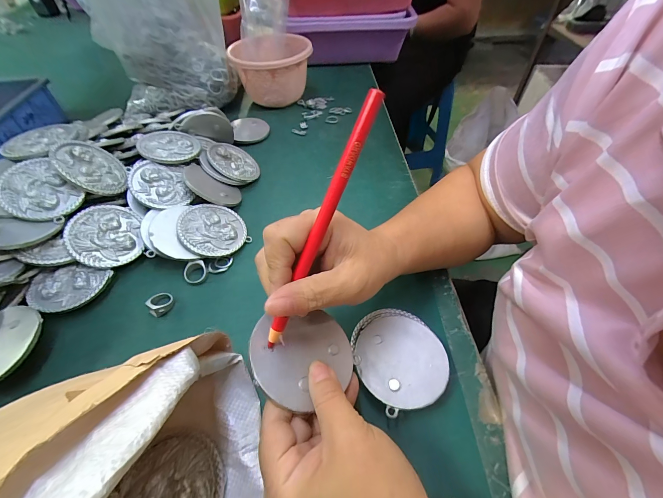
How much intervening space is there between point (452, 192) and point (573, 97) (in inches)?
4.95

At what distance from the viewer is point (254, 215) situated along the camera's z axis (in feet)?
1.271

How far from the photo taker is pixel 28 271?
1.003 feet

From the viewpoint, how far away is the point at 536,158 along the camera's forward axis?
21.4 centimetres

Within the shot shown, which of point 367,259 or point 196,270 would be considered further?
point 196,270

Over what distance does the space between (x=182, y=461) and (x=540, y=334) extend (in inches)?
10.26

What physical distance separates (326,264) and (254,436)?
14.0 cm

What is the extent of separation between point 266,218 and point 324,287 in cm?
23.3

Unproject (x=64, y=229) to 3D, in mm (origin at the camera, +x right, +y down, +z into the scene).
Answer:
(-283, -20, 315)

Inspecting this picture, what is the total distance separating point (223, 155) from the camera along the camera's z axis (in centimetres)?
41.3

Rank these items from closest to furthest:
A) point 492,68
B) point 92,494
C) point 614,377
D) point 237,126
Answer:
point 92,494, point 614,377, point 237,126, point 492,68

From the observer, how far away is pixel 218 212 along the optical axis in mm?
363

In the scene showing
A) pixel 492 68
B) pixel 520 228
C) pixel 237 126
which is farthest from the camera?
pixel 492 68

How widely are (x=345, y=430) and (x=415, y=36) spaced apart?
922 millimetres

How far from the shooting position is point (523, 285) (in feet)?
0.693

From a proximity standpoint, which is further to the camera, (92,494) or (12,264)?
(12,264)

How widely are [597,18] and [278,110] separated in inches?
47.68

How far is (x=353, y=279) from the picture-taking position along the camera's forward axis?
0.190m

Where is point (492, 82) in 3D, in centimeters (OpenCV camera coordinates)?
(89.5, -92.3, 164.8)

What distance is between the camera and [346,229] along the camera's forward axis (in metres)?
0.194

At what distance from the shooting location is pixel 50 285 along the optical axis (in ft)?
0.996

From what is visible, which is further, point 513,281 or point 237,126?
point 237,126

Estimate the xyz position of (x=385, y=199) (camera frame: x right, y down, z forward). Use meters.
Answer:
(0.072, -0.066, 0.395)
